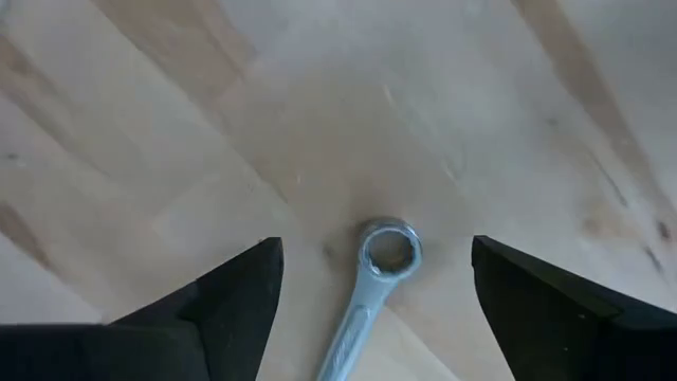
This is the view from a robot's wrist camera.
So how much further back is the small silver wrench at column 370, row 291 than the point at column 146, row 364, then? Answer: 0.079 m
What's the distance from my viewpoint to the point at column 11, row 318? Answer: 0.135 m
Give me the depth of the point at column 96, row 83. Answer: 0.107 m
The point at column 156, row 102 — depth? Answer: 0.108 m
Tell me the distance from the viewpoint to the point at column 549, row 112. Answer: 0.104 m
